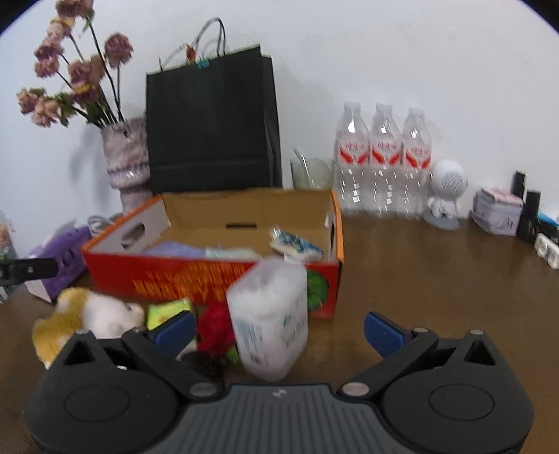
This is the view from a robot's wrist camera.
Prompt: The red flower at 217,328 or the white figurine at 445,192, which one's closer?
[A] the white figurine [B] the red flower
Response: B

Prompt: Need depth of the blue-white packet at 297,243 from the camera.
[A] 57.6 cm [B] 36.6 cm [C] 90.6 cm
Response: B

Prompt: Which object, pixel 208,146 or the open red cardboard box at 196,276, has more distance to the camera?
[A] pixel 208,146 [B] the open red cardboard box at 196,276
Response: A

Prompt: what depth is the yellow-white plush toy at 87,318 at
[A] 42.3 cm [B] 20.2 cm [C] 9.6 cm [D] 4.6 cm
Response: B

